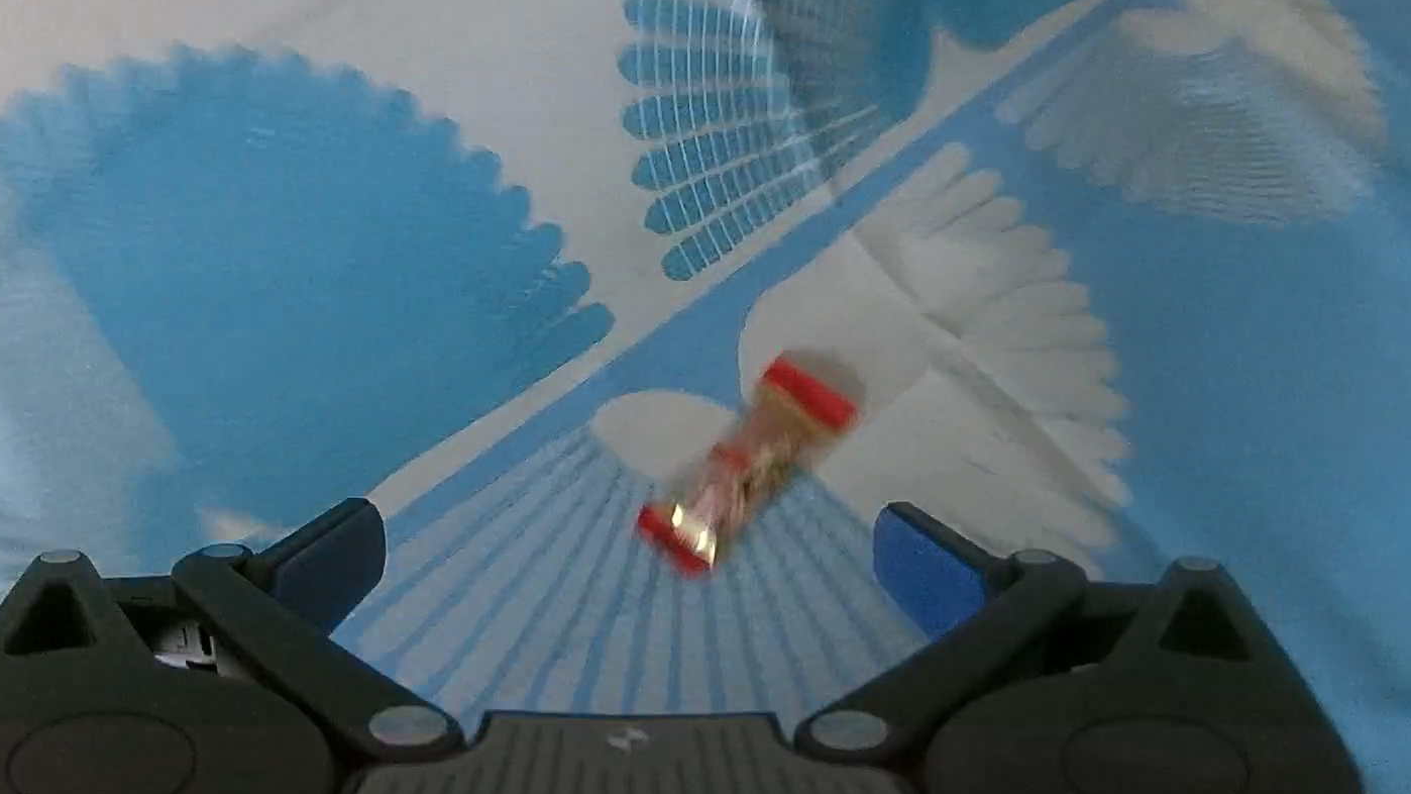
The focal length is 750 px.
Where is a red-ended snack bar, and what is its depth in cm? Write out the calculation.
Location: (749, 464)
Edges: (668, 557), (823, 380)
Apparent size = sqrt((823 - 668)^2 + (557 - 380)^2) = 235 px
True size ≈ 7.0 cm
Distance = focal length * true size / apparent size = 750 * 7.0 / 235 = 22.3 cm
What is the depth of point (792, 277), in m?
0.241
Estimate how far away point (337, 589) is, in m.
0.114
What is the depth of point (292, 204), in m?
0.181
